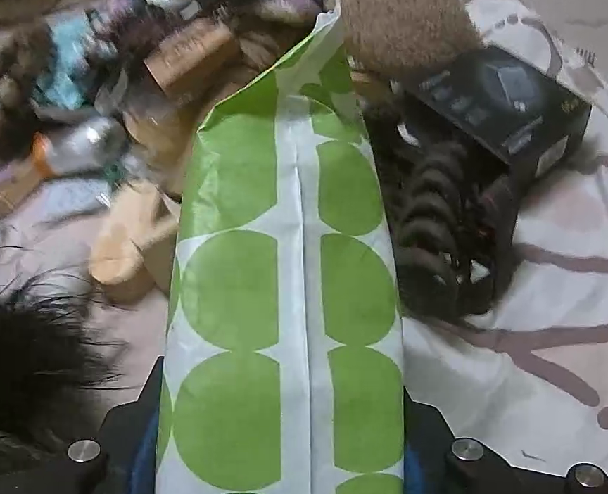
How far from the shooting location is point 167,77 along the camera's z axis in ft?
0.877

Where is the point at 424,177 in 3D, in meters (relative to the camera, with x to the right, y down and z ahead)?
(0.063, -0.036, 0.217)

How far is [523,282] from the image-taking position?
0.738 feet

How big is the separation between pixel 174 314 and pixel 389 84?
277 mm

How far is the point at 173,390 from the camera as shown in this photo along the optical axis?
7.8 centimetres

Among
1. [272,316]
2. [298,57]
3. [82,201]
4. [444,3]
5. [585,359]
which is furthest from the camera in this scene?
[82,201]

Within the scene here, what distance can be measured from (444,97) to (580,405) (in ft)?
0.674

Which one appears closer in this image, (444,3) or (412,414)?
(412,414)

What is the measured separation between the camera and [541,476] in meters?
0.070

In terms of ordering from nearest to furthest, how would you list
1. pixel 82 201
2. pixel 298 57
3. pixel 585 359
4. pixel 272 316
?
pixel 272 316, pixel 298 57, pixel 585 359, pixel 82 201

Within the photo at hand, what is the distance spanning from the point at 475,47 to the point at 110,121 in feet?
0.997

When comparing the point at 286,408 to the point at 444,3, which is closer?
the point at 286,408

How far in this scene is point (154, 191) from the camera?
28.8cm

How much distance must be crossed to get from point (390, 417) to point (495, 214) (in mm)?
157

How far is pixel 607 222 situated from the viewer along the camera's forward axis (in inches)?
9.08

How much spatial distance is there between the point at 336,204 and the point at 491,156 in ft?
0.589

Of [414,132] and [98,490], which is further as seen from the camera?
[414,132]

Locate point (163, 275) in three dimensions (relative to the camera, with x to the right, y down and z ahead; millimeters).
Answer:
(-84, 17, 251)

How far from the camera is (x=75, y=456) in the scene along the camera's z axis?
6.7cm

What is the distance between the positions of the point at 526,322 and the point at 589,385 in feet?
0.166

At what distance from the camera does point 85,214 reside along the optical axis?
320 mm

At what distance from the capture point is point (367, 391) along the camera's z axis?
0.083 meters

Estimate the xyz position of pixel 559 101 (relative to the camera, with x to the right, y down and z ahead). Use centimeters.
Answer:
(17.5, -9.9, 24.7)
